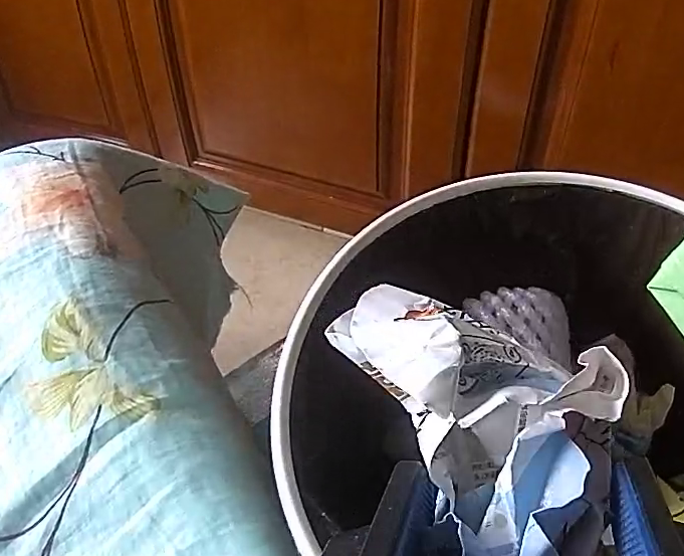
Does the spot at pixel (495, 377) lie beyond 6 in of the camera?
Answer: no
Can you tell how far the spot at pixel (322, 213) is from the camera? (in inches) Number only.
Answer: 29.1
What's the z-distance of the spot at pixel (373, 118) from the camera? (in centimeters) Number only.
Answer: 59.4
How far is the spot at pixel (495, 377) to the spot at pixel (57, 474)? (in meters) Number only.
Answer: 0.145
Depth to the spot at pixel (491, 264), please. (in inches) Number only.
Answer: 8.6
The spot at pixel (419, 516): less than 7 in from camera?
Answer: yes
